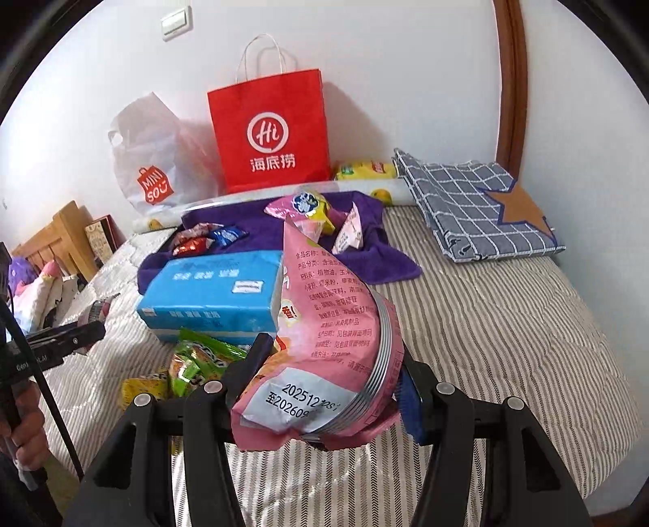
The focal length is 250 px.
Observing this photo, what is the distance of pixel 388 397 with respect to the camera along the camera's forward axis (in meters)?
0.080

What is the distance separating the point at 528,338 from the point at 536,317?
1.65 inches

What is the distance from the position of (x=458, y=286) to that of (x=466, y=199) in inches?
8.34

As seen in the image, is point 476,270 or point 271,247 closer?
point 476,270

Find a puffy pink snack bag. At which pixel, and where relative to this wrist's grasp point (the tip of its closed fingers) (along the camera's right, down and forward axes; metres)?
(329, 337), offset (-0.001, -0.016, -0.047)

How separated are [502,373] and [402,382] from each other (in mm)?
166

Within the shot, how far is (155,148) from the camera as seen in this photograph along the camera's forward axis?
373mm

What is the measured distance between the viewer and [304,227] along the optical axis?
321 millimetres

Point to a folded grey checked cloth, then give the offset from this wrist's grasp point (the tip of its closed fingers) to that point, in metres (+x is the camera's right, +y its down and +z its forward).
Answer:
[479,203], offset (0.270, -0.169, 0.248)

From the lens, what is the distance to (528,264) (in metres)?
0.289

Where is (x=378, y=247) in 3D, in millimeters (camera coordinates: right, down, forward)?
(56, -33, 278)

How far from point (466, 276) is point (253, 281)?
249 mm

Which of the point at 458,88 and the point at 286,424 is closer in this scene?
the point at 286,424

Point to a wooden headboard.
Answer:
(61, 239)

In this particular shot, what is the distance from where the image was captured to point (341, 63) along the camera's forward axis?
0.393 metres

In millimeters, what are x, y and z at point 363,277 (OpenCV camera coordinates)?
(39, 1, 282)

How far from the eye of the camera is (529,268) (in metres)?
0.284

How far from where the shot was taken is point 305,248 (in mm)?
93

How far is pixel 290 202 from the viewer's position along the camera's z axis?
34.2cm

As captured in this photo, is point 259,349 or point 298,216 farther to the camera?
point 298,216
